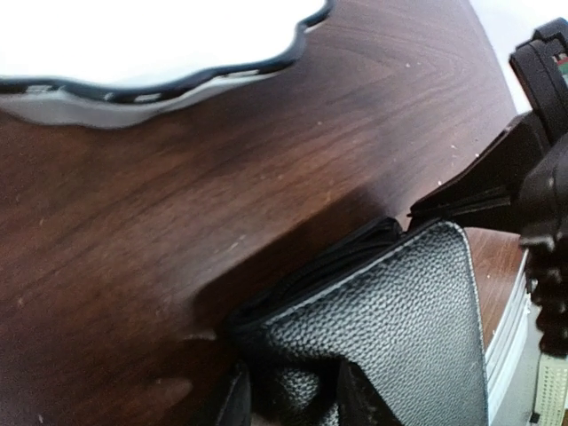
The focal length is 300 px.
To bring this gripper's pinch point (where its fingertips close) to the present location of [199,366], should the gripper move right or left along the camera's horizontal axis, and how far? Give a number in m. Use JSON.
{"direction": "left", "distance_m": 0.032}

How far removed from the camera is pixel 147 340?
0.08 metres

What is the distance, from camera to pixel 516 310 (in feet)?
1.02

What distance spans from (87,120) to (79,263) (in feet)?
0.14

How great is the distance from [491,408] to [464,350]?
0.26m

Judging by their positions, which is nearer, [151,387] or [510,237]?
[151,387]

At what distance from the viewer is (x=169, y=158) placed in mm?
92

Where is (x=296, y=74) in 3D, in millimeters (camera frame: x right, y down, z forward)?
(2, -68, 126)

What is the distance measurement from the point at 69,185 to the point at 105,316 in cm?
4.1

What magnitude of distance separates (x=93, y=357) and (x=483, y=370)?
178mm

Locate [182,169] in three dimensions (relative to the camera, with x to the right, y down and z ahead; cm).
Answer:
(-3.6, -1.8, 9.4)

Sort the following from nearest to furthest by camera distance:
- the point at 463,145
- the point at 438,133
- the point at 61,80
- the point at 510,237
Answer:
the point at 61,80 → the point at 438,133 → the point at 463,145 → the point at 510,237

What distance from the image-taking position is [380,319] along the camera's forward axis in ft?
0.32

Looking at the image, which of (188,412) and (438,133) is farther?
(438,133)

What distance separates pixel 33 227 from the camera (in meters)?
0.07

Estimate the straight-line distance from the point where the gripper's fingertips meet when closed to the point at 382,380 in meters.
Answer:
0.03

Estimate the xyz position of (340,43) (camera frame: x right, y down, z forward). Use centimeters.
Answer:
(2.8, -10.1, 14.7)

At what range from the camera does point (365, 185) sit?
14.4cm

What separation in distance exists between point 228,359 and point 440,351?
88 millimetres

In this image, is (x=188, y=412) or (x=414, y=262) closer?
(x=188, y=412)

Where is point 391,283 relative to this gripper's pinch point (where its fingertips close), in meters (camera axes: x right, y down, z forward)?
(0.035, -0.031, 0.008)

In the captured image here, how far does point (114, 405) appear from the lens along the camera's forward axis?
0.07 metres

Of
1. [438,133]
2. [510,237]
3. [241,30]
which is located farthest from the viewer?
[510,237]

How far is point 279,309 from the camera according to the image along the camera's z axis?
84 millimetres

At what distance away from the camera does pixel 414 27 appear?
0.21 meters

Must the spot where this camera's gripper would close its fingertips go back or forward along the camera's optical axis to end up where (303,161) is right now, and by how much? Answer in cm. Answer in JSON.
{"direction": "forward", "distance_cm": 3.0}
